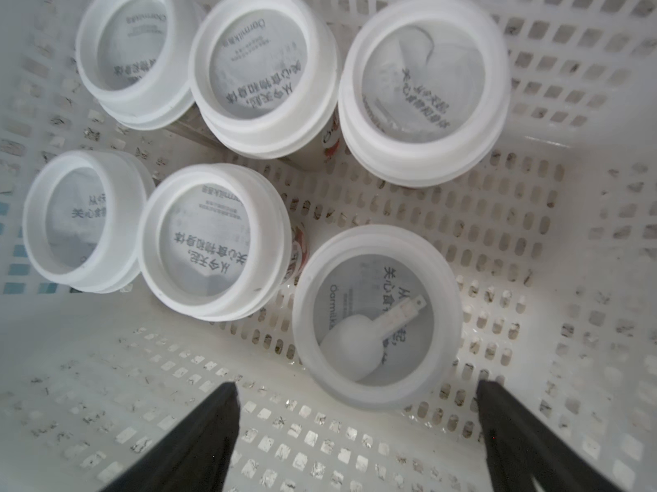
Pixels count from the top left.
Query: For the fingers to point straight at the basket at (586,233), how much horizontal and vertical travel is needed, in inches?
Result: Just 5.3 in to the right and 0.9 in up.
Query: Please say if the white-rimmed cup at (416,162) is on the left or right of the tool.
Result: It's right for the white-rimmed cup at (416,162).
Query: Along the gripper frame's vertical axis, how far is the white-rimmed cup at (416,162) from where the gripper points, in inches?
Result: You need 2.6 in up.
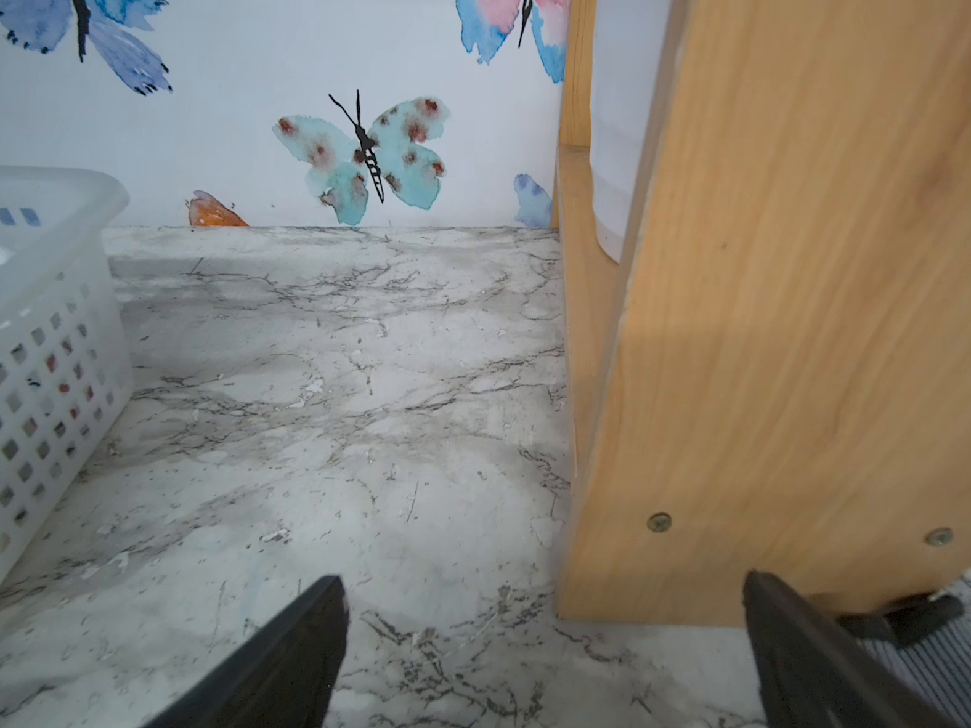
Query: For the fingers to point straight at the white basket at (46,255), how much horizontal and vertical travel is needed, in inches?
Result: Just 7.3 in to the left and 2.1 in up.
